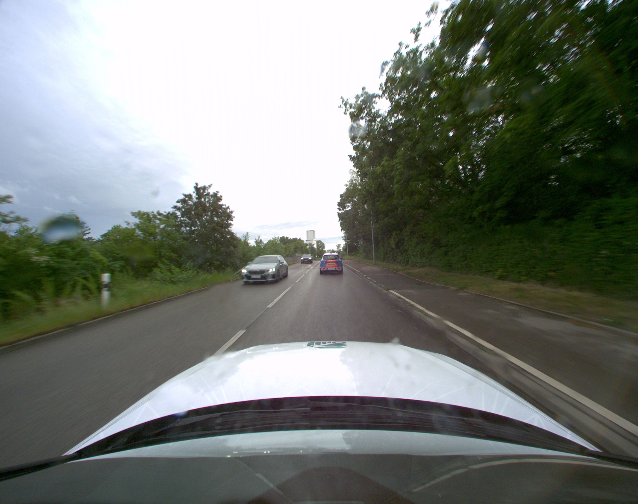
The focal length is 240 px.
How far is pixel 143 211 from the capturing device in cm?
1407

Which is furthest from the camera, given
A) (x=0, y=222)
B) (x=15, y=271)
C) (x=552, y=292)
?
(x=15, y=271)

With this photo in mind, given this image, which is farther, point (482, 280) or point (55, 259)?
point (55, 259)

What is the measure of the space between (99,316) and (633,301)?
12089 millimetres

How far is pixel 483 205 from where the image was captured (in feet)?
39.2

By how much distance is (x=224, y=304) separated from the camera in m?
7.43

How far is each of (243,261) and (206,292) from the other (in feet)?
39.8

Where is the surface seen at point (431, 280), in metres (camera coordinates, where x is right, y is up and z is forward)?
(4.89, -1.35, 10.80)

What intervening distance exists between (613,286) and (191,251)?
17323mm

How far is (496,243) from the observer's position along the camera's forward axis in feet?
30.3

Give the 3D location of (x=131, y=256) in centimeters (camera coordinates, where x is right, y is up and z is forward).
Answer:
(-972, -27, 1208)

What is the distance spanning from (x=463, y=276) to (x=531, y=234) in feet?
9.98

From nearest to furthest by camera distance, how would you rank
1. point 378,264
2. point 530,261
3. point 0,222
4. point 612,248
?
point 612,248 → point 530,261 → point 0,222 → point 378,264

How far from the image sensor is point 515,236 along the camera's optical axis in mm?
8401

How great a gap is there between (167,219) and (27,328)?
10428 millimetres

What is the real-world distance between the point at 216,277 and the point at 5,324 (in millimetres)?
8102

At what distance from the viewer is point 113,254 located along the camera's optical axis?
11726mm

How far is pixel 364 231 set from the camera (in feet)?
96.1

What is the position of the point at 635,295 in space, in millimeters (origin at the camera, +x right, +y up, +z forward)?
(6674, -957, 5101)

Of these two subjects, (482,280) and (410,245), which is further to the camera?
(410,245)

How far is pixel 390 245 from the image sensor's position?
894 inches

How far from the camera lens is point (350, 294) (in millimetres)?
8791

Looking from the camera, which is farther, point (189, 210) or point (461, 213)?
point (189, 210)
